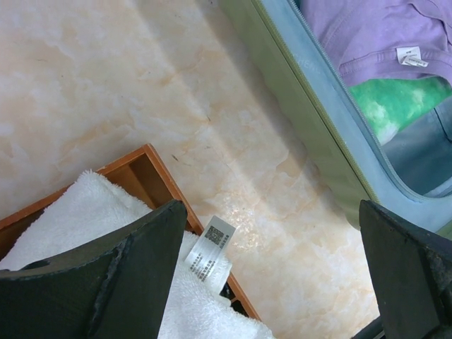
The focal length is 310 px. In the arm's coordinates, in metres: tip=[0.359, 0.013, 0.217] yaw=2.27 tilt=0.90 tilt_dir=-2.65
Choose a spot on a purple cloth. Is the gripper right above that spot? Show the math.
Purple cloth: pixel (360, 27)
Spot straight below the gripper: (225, 187)
Offset right in the image ≈ 0.125 m
Offset up in the image ≈ 0.163 m
Image right, in the arm's axes = (cos(yaw), sin(yaw)) = (cos(2.27), sin(2.27)) = (-0.644, 0.765)
Image up, in the arm's axes = (-sin(yaw), cos(yaw)) = (-0.765, -0.644)
Move = offset right × image right + offset up × image up = 0.125 × (-0.644, 0.765) + 0.163 × (-0.765, -0.644) = (-0.205, -0.009) m
Goal = tip + move = (0.359, 0.013) + (-0.205, -0.009) = (0.154, 0.004) m
Length of the move = √((-0.205)² + (-0.009)²) = 0.205 m
Lined up (within 0.02 m)? 0.205 ≥ 0.02, so no
